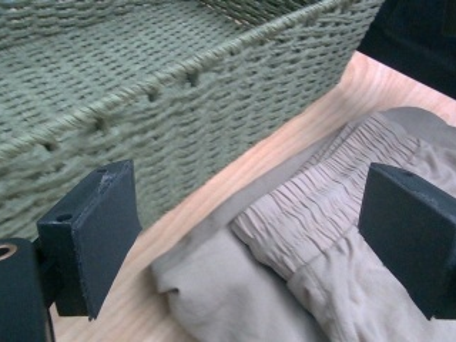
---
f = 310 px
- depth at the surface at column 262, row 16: 0.382 m
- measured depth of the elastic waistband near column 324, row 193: 0.206 m
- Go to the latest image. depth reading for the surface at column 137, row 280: 0.191 m
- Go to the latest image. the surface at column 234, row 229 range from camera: 0.192 m
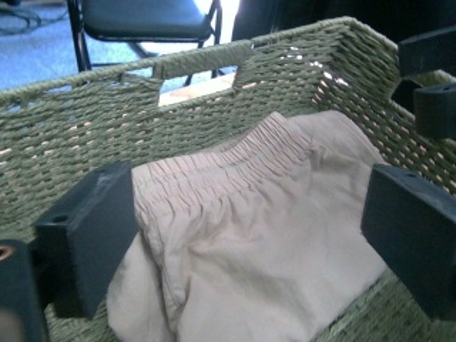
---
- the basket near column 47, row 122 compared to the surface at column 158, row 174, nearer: The basket near column 47, row 122
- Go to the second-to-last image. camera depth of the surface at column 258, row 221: 0.183 m
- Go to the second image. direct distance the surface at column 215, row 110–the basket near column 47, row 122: 0.146 m
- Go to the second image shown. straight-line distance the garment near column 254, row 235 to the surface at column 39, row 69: 1.469 m
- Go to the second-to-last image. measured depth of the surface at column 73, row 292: 0.067 m
